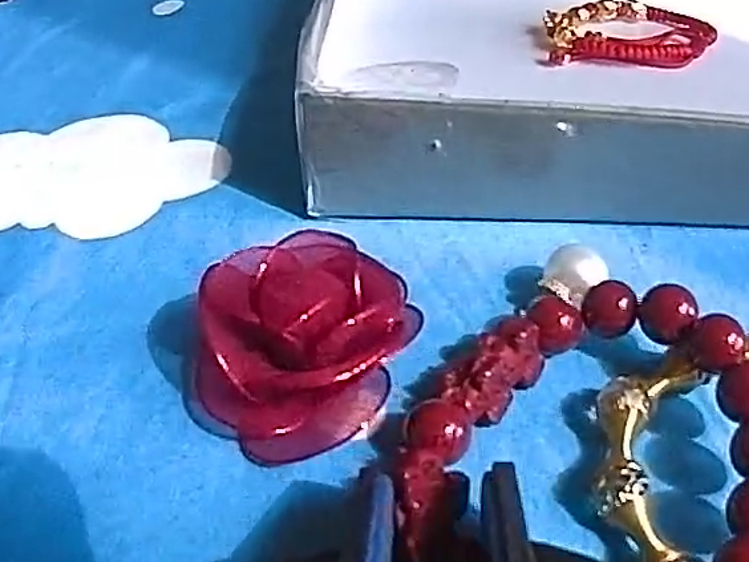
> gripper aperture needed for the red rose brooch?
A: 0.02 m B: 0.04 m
B
